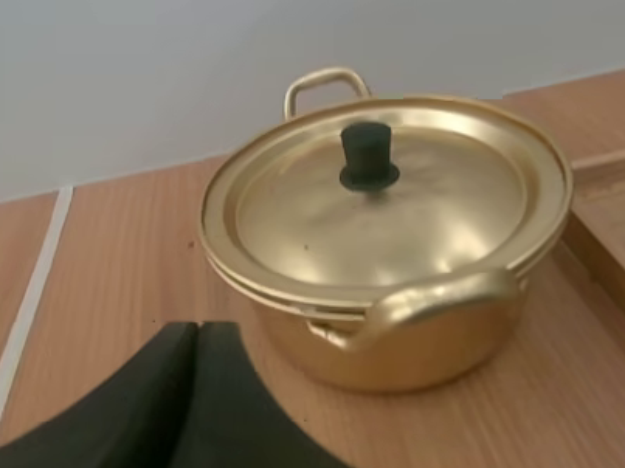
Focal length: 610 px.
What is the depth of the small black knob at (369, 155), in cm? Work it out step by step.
Actual size ≈ 3.1 cm
Edge pixels: (369, 121), (369, 191)
Size in pixels = 191 - 121 = 70 px
Distance = focal length * actual size / size in pixels = 610 * 3.1 / 70 = 27.0 cm
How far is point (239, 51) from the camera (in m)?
0.451
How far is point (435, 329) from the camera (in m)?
0.228
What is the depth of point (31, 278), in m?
0.395
